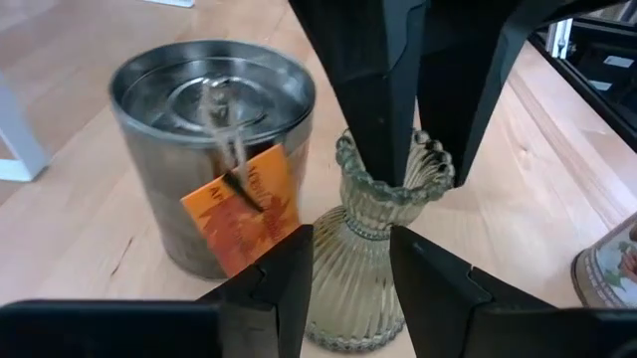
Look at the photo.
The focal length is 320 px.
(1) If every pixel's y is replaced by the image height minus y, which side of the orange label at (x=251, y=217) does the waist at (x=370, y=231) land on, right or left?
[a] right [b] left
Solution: a
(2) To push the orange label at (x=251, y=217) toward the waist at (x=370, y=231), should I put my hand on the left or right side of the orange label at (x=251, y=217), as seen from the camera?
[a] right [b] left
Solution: b
